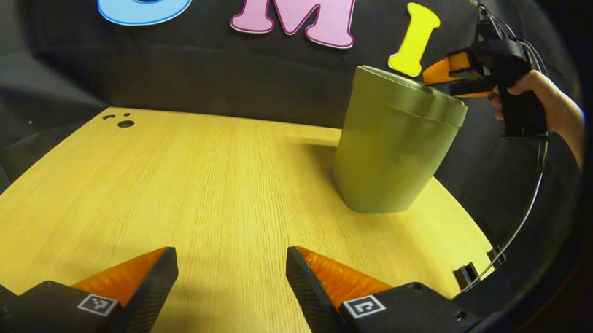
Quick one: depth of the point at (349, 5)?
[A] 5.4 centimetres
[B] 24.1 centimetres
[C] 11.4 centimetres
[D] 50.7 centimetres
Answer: [D] 50.7 centimetres
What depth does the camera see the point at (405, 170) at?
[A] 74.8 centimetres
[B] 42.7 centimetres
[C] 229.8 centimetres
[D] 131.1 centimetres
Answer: [B] 42.7 centimetres
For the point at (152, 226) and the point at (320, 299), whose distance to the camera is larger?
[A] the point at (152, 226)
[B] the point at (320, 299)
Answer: [A] the point at (152, 226)
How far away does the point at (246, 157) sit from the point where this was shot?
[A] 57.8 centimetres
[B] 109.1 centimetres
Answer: [A] 57.8 centimetres
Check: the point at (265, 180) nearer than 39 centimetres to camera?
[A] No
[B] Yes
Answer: [A] No
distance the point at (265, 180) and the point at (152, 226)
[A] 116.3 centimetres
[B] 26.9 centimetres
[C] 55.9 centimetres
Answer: [B] 26.9 centimetres
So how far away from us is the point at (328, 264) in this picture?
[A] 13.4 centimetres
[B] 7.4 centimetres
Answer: [A] 13.4 centimetres
